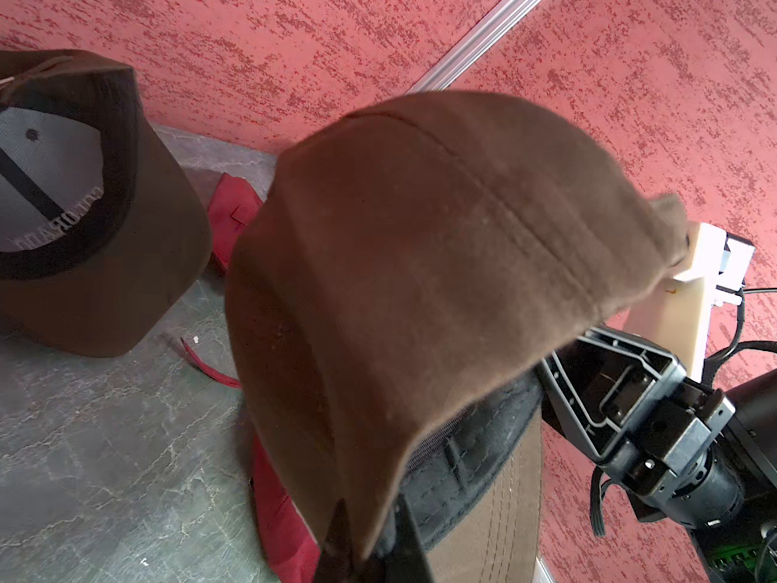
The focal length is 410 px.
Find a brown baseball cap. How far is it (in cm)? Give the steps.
Pixel: (452, 233)
Edge pixels: (345, 508), (526, 101)
Size in pixels = sqrt((526 - 345)^2 + (508 - 101)^2) = 445 px
Real size ≈ 9.2 cm
Distance from the camera = focal length * real size / size in pixels = 410 * 9.2 / 445 = 8.5 cm
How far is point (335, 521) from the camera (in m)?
0.085
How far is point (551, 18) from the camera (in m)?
0.694
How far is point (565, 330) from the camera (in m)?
0.076
